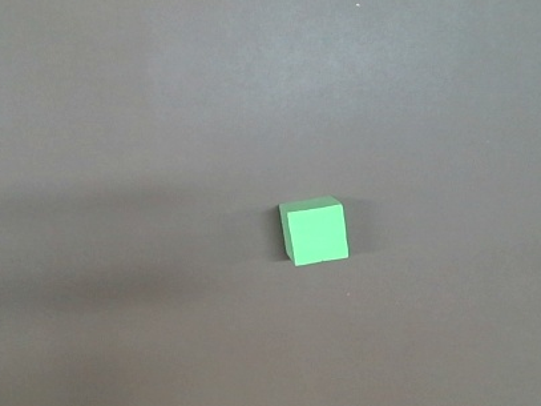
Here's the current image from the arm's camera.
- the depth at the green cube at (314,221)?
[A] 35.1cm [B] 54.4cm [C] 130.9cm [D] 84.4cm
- B
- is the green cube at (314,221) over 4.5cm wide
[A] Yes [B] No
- A
